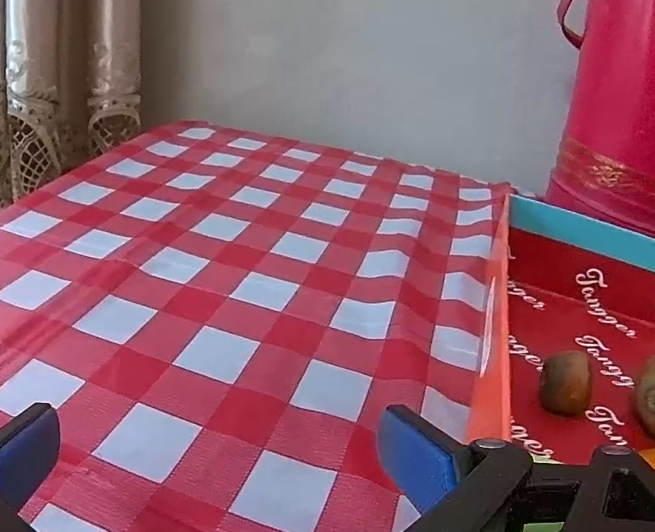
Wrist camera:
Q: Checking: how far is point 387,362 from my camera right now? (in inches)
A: approx. 10.8 in
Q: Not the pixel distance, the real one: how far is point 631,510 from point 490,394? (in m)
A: approx. 0.110 m
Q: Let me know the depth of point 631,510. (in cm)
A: approx. 8.5 cm
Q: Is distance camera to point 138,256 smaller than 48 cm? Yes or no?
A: yes
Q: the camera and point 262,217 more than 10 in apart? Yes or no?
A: yes
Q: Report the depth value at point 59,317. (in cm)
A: approx. 26.2 cm
